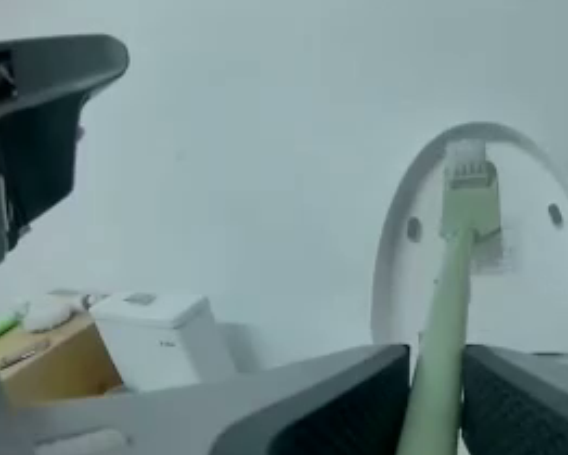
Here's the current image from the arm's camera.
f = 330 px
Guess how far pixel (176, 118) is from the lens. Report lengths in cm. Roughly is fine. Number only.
84
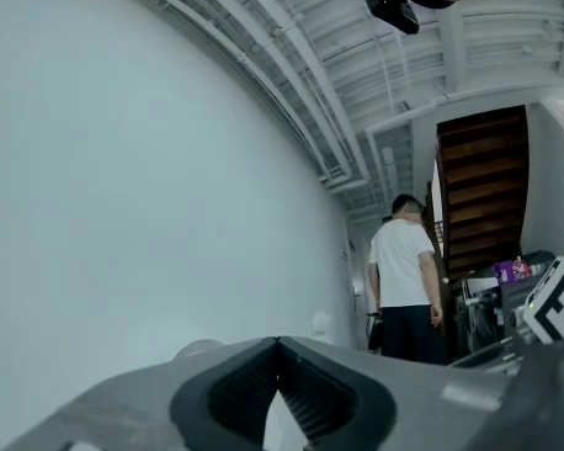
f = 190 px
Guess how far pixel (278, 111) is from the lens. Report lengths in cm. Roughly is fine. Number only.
152
